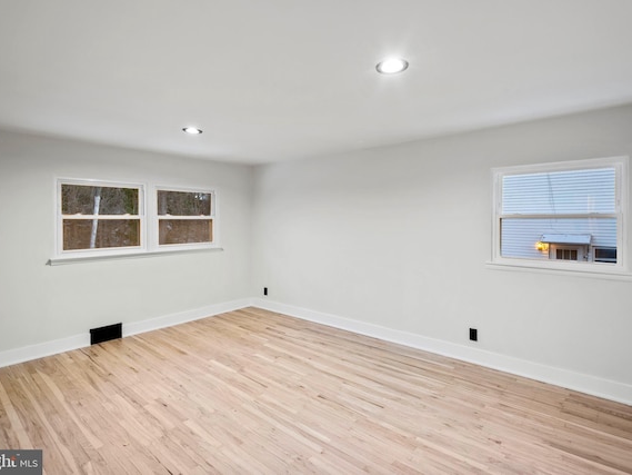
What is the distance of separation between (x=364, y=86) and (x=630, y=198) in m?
2.30

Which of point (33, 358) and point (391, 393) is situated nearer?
point (391, 393)

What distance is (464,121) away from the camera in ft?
10.4

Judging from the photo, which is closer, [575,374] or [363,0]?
[363,0]

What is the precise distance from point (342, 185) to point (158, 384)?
10.1 feet

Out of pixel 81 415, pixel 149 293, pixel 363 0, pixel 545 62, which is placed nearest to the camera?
pixel 363 0

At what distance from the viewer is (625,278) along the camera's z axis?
2750mm

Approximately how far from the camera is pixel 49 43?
1.79 metres

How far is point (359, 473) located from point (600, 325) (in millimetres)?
2374

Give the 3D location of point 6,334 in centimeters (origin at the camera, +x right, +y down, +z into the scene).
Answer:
(-315, 98, 360)

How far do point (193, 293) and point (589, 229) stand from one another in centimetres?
475

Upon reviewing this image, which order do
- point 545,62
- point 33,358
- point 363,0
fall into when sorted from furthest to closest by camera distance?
1. point 33,358
2. point 545,62
3. point 363,0

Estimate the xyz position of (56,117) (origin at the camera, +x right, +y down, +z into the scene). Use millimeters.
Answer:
(-2233, -1032, 3036)

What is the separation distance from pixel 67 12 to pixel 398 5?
4.67 feet

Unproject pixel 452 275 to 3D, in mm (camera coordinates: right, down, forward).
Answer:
(1452, 401, 3684)

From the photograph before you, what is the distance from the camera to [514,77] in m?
2.18

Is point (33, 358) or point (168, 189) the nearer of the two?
point (33, 358)

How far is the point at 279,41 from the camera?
177 centimetres

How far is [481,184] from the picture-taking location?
3.46 meters

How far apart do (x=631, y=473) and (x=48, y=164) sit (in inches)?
216

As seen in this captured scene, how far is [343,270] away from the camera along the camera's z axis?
4.68m

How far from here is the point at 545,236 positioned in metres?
3.15

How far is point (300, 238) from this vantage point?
17.1 feet
